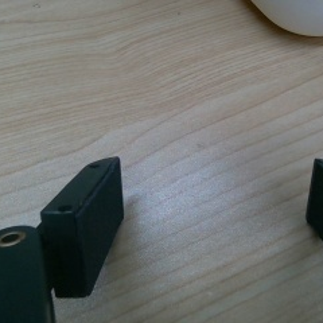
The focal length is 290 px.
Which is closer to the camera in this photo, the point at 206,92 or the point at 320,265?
the point at 320,265

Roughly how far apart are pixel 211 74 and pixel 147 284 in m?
0.097

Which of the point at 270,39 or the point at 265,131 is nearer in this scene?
the point at 265,131

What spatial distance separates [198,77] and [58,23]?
0.084 meters

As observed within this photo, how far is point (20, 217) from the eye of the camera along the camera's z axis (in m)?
0.112

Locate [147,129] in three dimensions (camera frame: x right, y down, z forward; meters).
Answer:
(-0.006, -0.014, 0.127)

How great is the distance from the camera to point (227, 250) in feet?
0.328

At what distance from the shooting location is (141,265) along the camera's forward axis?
10.1 centimetres

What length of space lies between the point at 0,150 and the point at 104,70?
5.8 cm

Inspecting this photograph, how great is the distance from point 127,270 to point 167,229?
0.020 m

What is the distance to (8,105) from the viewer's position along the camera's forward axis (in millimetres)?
138

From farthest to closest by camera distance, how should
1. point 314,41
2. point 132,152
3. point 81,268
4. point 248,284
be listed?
point 314,41, point 132,152, point 248,284, point 81,268

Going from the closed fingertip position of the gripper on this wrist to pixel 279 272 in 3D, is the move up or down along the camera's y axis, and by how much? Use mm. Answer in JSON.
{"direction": "down", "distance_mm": 30}

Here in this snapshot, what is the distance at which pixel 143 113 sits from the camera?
0.131m

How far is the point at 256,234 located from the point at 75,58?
4.66 inches

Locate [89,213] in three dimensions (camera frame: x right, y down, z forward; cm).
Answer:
(-1.7, 1.2, 7.1)

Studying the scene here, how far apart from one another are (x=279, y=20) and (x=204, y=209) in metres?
0.105

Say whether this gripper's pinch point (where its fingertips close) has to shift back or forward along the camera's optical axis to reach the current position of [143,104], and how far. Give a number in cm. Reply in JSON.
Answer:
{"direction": "forward", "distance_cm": 2.1}

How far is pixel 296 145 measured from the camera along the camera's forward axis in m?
0.118

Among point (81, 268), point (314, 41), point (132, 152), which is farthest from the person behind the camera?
point (314, 41)

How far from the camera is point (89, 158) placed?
12.2 centimetres

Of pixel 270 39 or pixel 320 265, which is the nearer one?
pixel 320 265

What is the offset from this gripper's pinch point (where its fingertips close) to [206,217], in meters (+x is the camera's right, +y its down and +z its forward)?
(-0.003, 0.013, -0.006)

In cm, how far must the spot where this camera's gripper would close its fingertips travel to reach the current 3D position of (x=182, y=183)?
1.2

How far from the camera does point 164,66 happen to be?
14.3cm

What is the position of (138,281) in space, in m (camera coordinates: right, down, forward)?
(-0.008, 0.040, 0.098)

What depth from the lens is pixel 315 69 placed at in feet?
0.449
